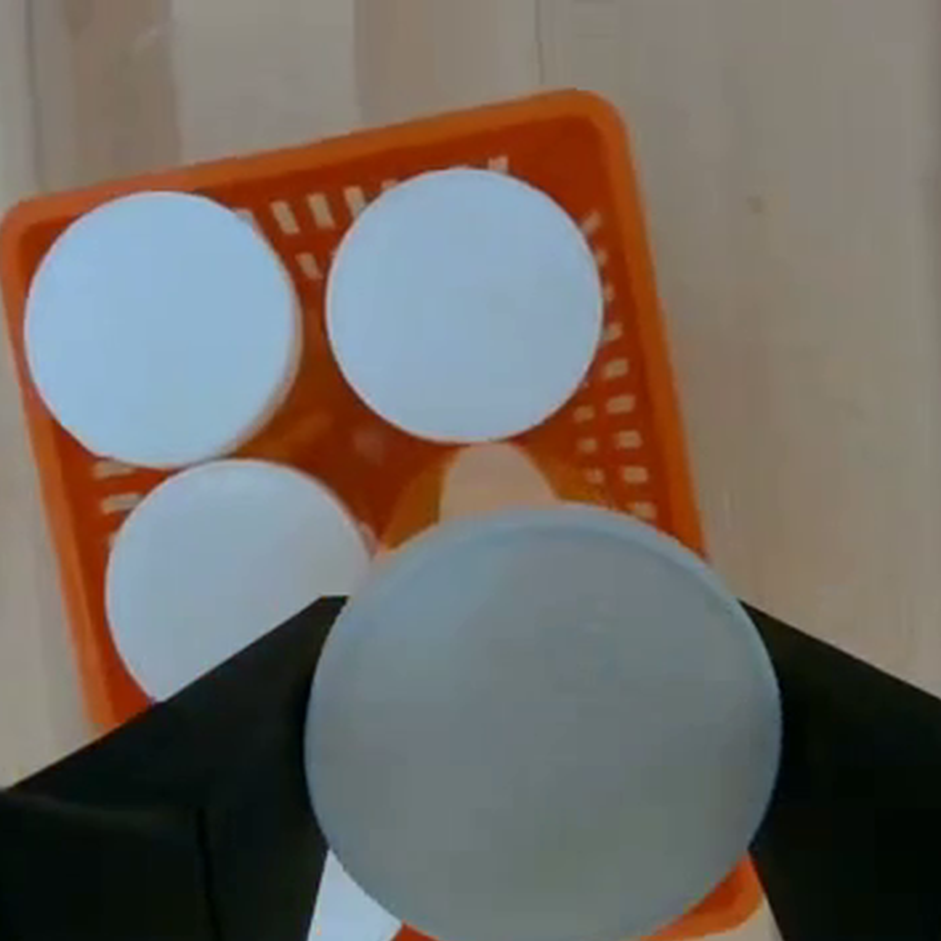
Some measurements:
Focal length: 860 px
i wonder if the white cap at (163, 320) is wider than 3 cm
A. No
B. Yes
B. Yes
How far is the orange basket at (546, 136) from the white cap at (163, 320)?
A. 4.1 cm
B. 7.3 cm
C. 2.3 cm
D. 1.3 cm
B. 7.3 cm
